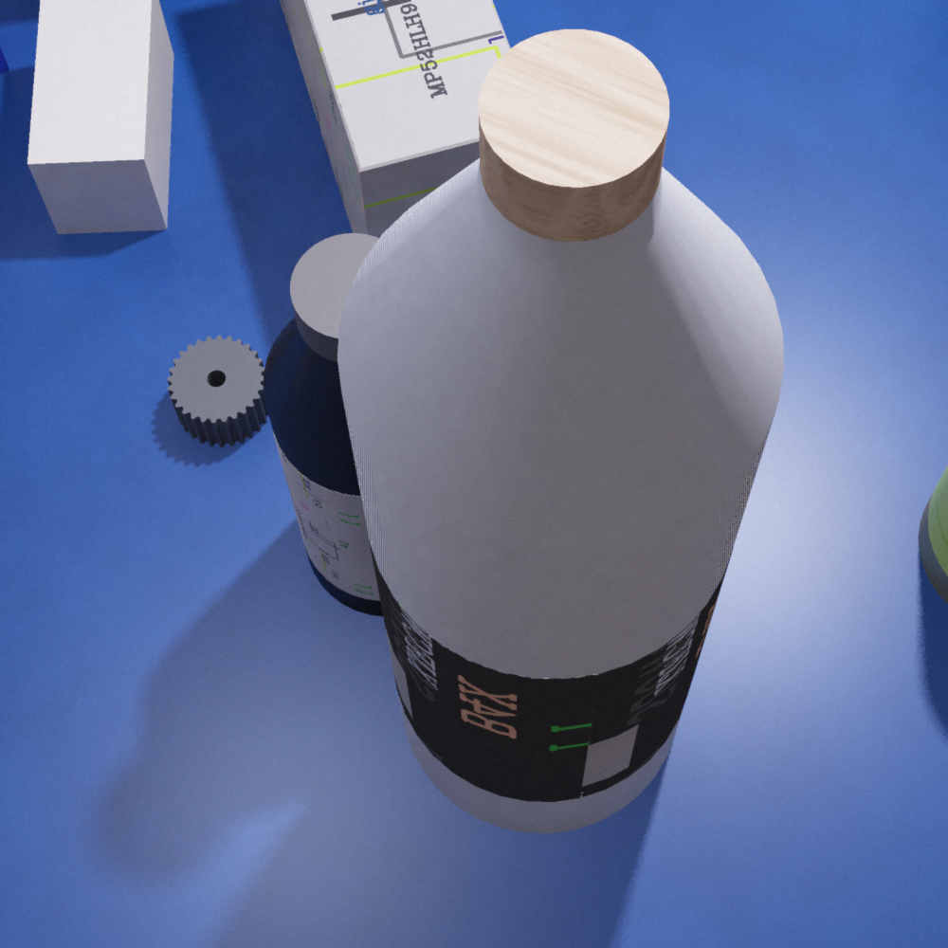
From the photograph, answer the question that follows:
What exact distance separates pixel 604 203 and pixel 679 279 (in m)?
0.034

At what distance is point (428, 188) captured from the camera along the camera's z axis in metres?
0.559

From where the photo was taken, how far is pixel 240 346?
59.5cm

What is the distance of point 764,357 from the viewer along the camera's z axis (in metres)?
0.339

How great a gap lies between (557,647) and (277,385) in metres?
0.128

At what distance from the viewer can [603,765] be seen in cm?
48.3

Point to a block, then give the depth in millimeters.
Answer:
(102, 115), 604 millimeters

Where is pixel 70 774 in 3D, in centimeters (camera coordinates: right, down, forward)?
(-12.6, 9.4, 55.5)

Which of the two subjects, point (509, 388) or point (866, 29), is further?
point (866, 29)

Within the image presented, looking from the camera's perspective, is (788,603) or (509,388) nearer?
(509,388)

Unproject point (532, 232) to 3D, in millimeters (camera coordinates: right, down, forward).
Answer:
(9, -39, 288)

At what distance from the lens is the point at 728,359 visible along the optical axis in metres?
0.326

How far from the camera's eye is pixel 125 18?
2.034ft

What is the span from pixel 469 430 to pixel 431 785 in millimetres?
253

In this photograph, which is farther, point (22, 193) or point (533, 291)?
point (22, 193)

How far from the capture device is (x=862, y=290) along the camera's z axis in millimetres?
621

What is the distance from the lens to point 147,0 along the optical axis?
24.53 inches

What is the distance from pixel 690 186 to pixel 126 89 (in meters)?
0.201
